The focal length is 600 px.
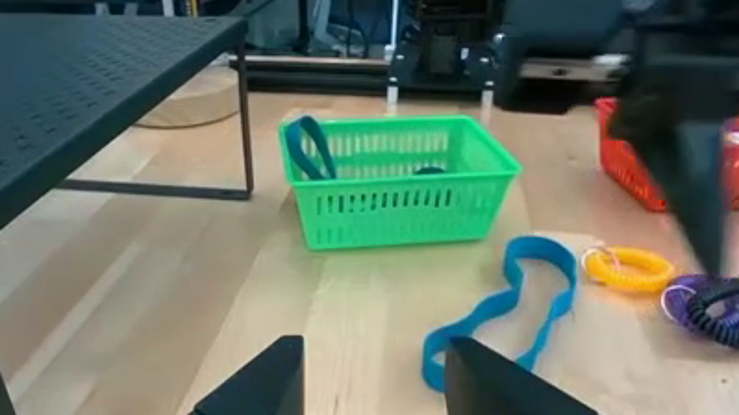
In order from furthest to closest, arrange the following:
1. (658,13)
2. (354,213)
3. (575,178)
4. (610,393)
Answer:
1. (575,178)
2. (354,213)
3. (610,393)
4. (658,13)

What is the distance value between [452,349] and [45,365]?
1.102ft

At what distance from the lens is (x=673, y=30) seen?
0.243 metres

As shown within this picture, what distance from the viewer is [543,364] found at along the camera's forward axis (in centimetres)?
37.4

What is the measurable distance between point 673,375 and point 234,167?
0.446 m

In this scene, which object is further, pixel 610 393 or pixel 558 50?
pixel 610 393

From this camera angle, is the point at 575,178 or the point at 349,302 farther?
the point at 575,178

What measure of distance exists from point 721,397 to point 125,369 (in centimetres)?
35.2

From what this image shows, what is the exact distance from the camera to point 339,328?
0.396 m

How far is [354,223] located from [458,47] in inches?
12.69

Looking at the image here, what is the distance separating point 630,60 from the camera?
24.5cm

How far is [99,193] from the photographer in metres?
0.571

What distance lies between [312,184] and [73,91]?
0.636 ft

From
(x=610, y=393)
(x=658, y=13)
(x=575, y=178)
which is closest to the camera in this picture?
(x=658, y=13)

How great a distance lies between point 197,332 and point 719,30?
321 mm

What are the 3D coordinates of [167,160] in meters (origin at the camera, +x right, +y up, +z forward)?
(-0.224, 0.052, 0.652)

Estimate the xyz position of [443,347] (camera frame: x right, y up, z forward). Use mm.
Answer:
(46, -88, 379)

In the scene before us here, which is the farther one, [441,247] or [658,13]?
[441,247]

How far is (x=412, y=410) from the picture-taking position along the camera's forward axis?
0.335 metres

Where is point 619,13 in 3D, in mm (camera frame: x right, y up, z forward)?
(93, 72, 240)

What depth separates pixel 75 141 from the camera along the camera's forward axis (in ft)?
0.747

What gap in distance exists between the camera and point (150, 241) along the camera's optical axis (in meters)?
0.491

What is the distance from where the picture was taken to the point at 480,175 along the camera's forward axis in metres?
0.460
